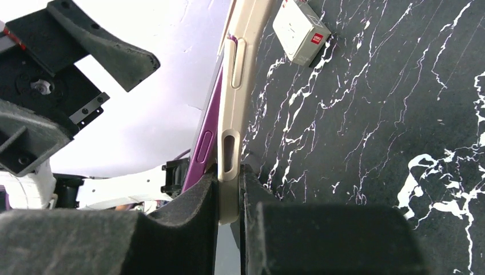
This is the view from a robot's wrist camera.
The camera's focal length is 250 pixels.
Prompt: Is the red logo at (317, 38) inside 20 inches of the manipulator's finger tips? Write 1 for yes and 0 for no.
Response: 1

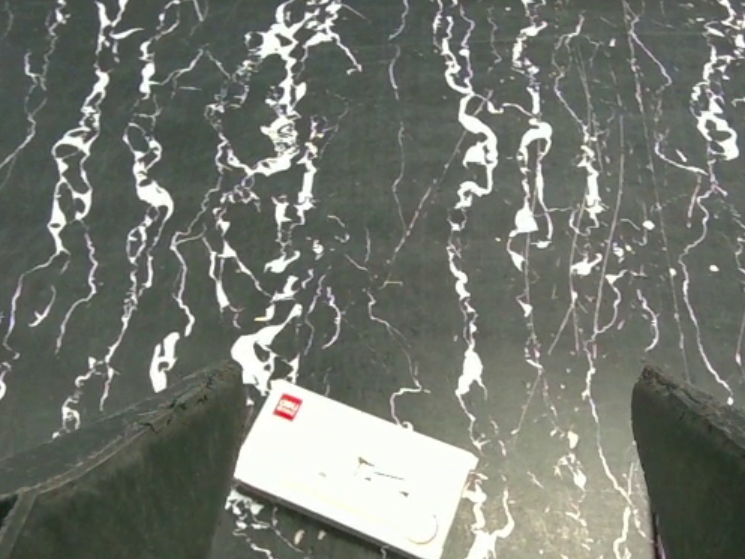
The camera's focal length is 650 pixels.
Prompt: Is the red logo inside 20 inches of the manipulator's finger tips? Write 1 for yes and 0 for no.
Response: 1

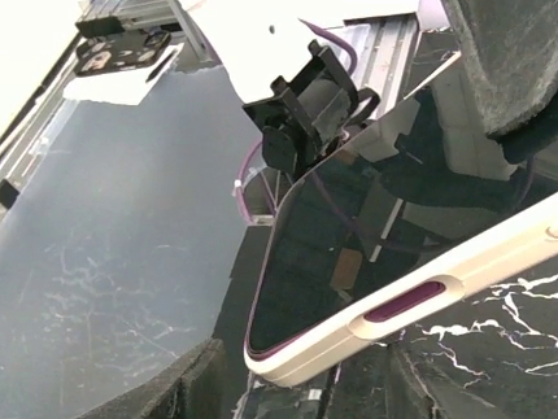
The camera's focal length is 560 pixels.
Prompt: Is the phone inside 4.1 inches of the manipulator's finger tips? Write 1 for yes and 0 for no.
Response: 1

